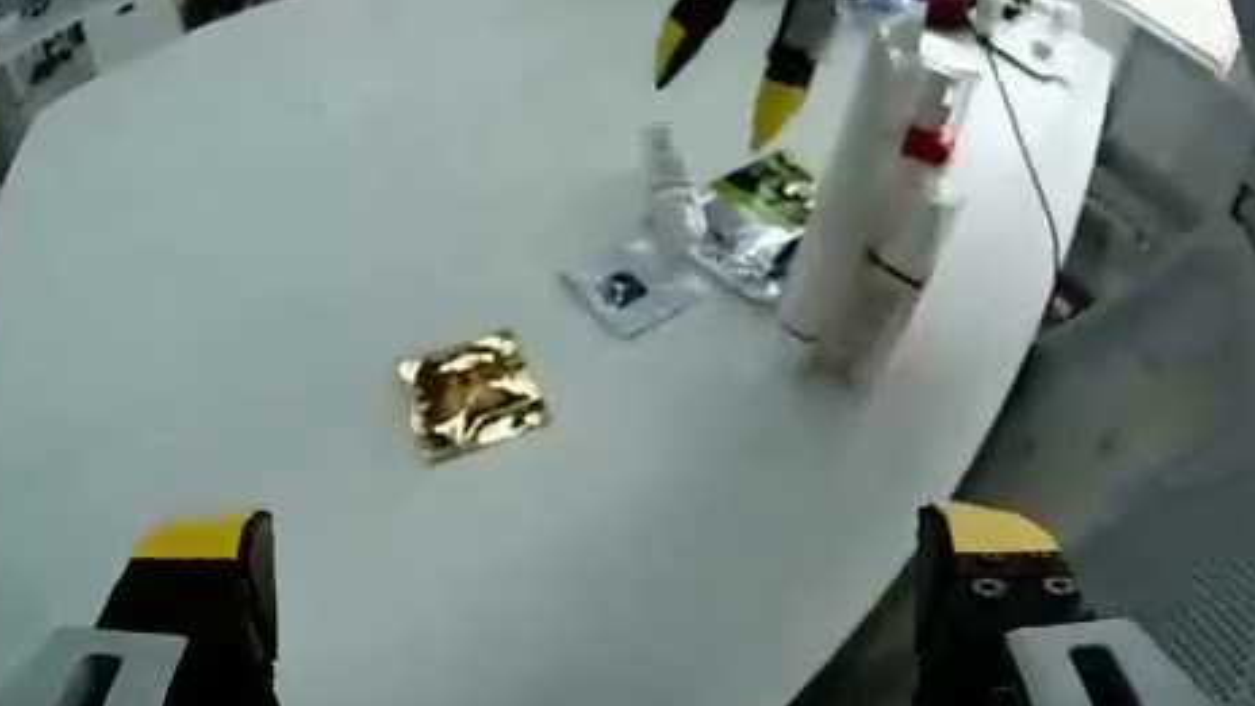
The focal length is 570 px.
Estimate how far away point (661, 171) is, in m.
0.362
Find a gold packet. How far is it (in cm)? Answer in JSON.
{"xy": [477, 396], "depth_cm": 27.1}
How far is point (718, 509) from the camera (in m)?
0.226
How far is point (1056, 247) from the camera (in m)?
0.358
